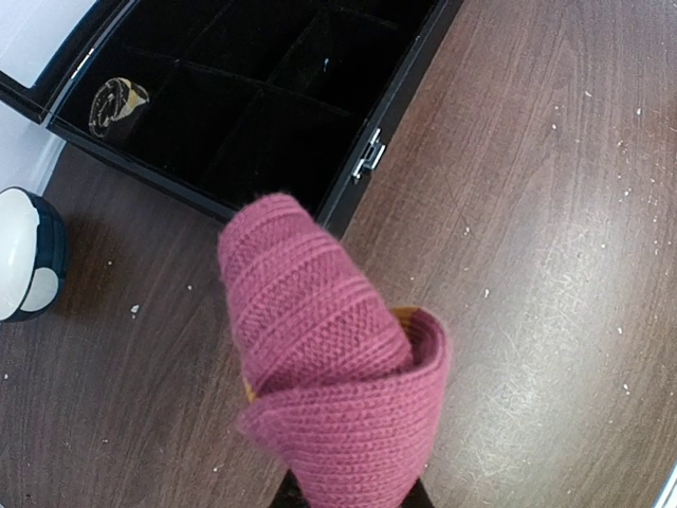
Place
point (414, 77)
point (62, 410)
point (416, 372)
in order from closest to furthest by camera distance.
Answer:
1. point (416, 372)
2. point (414, 77)
3. point (62, 410)

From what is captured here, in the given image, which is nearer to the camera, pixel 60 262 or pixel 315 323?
pixel 315 323

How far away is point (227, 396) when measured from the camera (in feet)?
0.790

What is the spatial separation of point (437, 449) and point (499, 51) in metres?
0.341

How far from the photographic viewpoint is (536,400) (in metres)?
0.231

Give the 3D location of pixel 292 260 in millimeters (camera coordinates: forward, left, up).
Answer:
(71, 11, 1)

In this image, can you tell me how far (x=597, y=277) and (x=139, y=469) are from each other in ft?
1.361

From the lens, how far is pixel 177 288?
25.2 cm

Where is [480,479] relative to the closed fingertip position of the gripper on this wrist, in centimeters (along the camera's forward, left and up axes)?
(13.3, -10.1, -11.1)

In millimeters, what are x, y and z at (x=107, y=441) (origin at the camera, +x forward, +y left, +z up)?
(239, 212, -156)

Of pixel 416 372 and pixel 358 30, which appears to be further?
pixel 358 30

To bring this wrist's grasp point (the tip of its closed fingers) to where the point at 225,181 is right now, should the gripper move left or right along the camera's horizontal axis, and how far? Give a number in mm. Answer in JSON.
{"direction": "left", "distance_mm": 85}

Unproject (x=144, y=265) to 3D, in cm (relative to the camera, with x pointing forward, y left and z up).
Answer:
(25.5, 16.3, 0.0)

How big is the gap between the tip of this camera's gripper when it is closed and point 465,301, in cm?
17.3

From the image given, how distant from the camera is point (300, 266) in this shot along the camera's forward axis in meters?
0.070

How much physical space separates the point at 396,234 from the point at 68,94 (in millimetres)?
282

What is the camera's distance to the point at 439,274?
0.246 metres

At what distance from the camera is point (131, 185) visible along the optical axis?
264 mm

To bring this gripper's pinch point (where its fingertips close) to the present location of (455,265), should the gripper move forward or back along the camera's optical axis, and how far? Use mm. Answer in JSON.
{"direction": "forward", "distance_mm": 153}

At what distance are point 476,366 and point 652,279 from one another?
189mm

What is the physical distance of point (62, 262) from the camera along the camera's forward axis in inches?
8.96

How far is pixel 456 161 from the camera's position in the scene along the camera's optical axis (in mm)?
255

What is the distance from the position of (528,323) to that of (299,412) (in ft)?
0.750

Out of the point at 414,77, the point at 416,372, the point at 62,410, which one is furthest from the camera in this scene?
the point at 62,410

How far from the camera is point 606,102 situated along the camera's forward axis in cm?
25.9

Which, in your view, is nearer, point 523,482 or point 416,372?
point 416,372

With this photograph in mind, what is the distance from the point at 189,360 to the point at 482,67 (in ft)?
1.124
